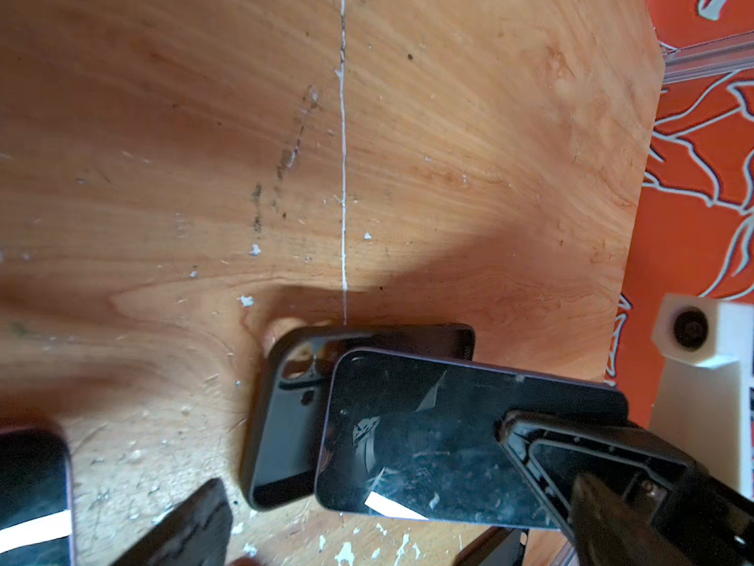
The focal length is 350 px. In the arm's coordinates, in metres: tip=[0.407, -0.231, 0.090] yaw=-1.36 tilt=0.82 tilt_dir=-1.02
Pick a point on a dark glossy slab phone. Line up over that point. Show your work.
Dark glossy slab phone: at (427, 444)
Where the gripper would land: (273, 407)
Gap right in the image ~ 0.052 m
Gap up in the image ~ -0.024 m
Image right, in the arm's axes = (cos(yaw), sin(yaw)) = (cos(-1.36), sin(-1.36)) = (0.209, -0.978)
Image up, in the arm's axes = (-sin(yaw), cos(yaw)) = (0.978, 0.209)
Move = gap right * image right + gap up * image up = 0.052 * (0.209, -0.978) + (-0.024) * (0.978, 0.209) = (-0.013, -0.056) m
New position = tip + move = (0.407, -0.231) + (-0.013, -0.056) = (0.394, -0.287) m
Distance to move = sqrt((-0.013)**2 + (-0.056)**2) = 0.057 m
Already lined up (within 0.02 m)? 0.057 >= 0.02, so no
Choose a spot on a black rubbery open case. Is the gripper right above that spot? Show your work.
Black rubbery open case: at (285, 432)
Where the gripper would land: (273, 407)
Gap right in the image ~ 0.004 m
Gap up in the image ~ -0.013 m
Image right, in the arm's axes = (cos(yaw), sin(yaw)) = (cos(-1.36), sin(-1.36)) = (0.209, -0.978)
Image up, in the arm's axes = (-sin(yaw), cos(yaw)) = (0.978, 0.209)
Move = gap right * image right + gap up * image up = 0.004 * (0.209, -0.978) + (-0.013) * (0.978, 0.209) = (-0.012, -0.007) m
New position = tip + move = (0.407, -0.231) + (-0.012, -0.007) = (0.395, -0.238) m
Distance to move = sqrt((-0.012)**2 + (-0.007)**2) = 0.014 m
Lined up (within 0.02 m)? 0.014 < 0.02, so yes
